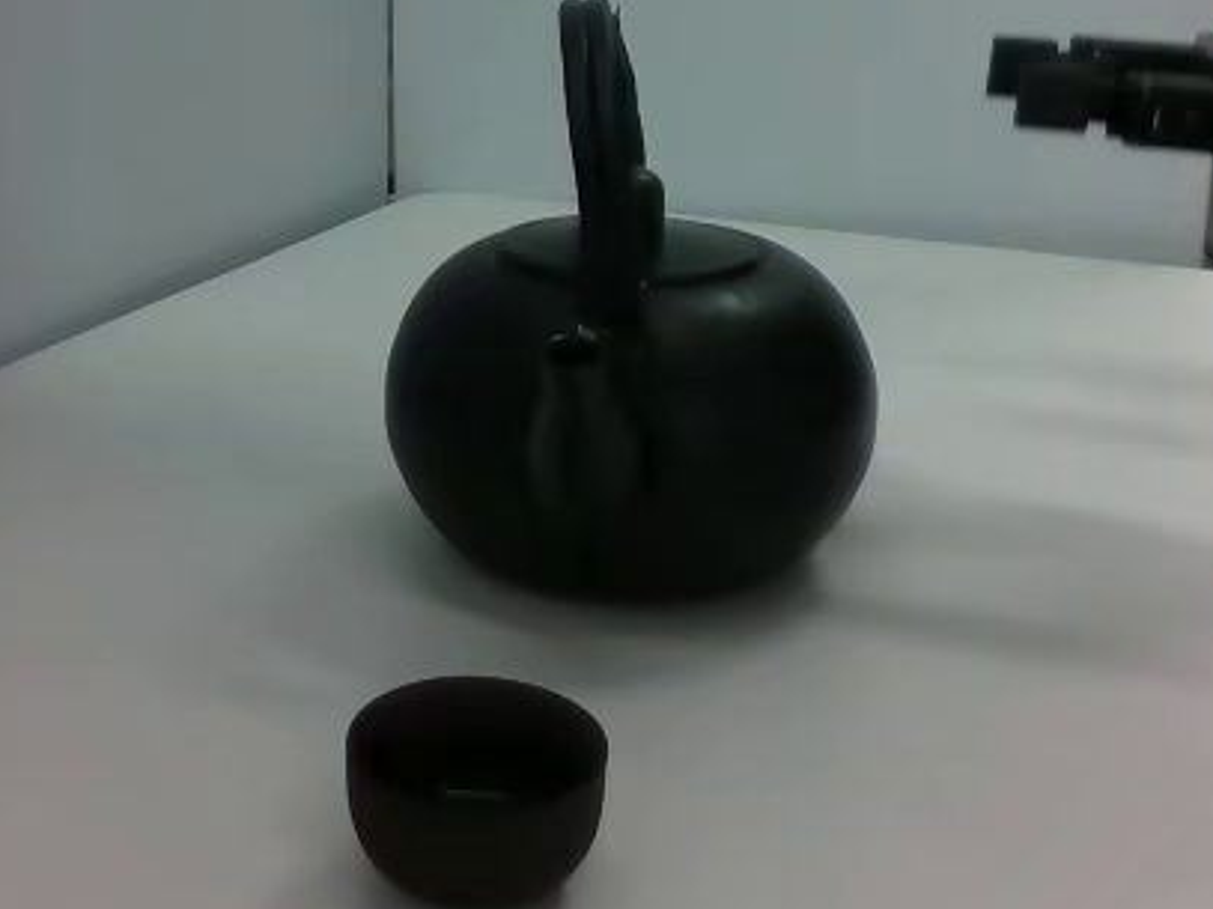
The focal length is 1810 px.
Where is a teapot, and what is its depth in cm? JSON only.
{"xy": [636, 412], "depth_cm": 43.4}
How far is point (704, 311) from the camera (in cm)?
45.2
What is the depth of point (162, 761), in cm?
40.3
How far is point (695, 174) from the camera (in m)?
0.911
